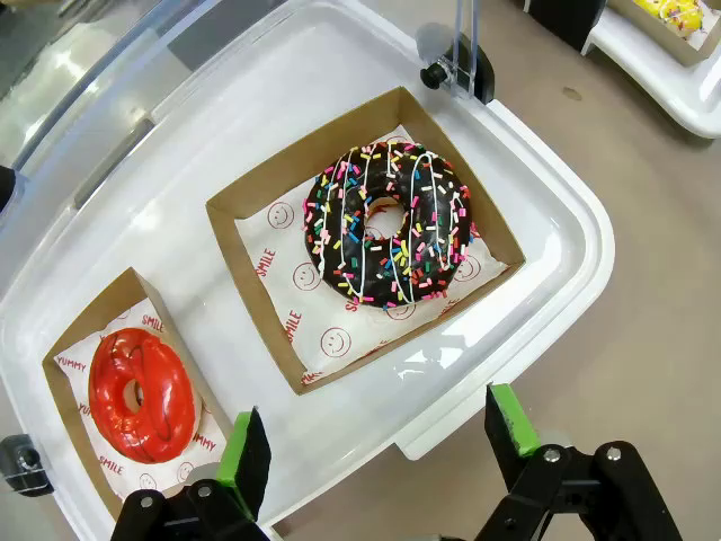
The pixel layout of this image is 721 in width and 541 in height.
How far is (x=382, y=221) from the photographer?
240 millimetres

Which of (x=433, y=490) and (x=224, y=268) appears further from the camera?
(x=224, y=268)

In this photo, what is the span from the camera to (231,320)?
0.821ft

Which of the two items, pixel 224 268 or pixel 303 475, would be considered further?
pixel 224 268

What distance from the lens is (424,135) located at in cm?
23.8

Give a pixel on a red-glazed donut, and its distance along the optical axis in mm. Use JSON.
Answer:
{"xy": [142, 393], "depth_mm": 239}

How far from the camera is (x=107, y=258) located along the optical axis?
270 millimetres

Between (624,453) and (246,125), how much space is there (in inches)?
11.18

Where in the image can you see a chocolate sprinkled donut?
[390, 225]

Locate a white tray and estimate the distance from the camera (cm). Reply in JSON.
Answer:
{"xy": [540, 214], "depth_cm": 22.7}

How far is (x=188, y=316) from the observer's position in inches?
10.02

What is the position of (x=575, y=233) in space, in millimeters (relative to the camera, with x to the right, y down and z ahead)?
(125, -25, 215)

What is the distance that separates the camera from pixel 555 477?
3.20 inches

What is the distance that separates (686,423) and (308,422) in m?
0.260

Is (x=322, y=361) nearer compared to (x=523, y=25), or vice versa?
(x=322, y=361)

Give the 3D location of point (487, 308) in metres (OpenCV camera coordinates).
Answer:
(0.073, 0.018, 0.227)

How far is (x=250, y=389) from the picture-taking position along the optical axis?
242 mm

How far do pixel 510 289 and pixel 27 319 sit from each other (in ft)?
1.264

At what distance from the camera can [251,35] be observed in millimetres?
266

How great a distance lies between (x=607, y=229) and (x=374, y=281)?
14.0 centimetres
